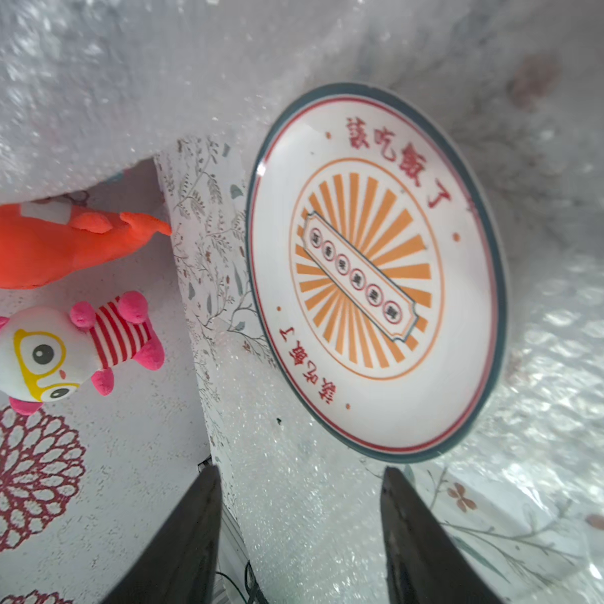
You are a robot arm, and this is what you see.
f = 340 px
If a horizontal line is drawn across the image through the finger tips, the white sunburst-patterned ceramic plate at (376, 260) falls above it.
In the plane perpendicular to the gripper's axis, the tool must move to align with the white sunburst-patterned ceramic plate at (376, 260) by 38 mm to the right and 26 mm up.
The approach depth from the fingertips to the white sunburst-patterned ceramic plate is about 100 mm.
